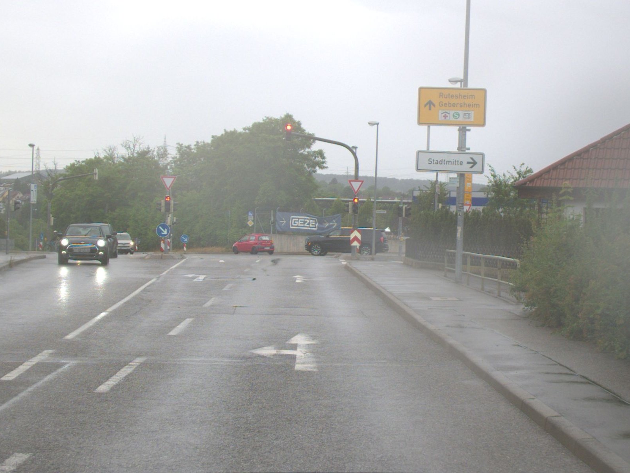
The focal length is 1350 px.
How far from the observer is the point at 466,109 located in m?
31.6

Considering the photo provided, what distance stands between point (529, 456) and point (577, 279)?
331 inches

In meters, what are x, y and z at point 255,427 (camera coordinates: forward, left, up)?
(9.63, 0.42, -1.35)

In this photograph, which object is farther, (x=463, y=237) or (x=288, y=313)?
(x=463, y=237)

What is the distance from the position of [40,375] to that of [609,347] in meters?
6.06

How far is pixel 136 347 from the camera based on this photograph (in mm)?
15518

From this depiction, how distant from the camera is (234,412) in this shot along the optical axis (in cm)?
1046

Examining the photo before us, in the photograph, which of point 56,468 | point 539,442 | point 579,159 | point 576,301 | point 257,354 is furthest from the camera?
point 579,159

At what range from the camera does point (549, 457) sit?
345 inches

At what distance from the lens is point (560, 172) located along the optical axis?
38.5 metres

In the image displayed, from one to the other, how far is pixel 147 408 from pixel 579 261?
29.2 feet

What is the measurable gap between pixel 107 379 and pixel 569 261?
25.8ft

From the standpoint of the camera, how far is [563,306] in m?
17.9

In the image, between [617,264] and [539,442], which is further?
[617,264]

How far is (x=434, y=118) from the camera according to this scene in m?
31.6

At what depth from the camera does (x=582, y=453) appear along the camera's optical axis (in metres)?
8.66

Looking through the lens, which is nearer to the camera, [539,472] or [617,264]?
[539,472]

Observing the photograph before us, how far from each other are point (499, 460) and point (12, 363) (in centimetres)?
648

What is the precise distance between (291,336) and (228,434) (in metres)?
7.82

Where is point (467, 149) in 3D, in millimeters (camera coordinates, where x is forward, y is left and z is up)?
(31662, -3570, 2025)

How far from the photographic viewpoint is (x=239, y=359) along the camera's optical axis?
14.1 m

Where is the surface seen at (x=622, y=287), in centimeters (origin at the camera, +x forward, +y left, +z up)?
(1450, -330, -54)

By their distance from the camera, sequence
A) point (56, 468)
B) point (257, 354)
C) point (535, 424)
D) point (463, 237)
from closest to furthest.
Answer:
point (56, 468) → point (535, 424) → point (257, 354) → point (463, 237)
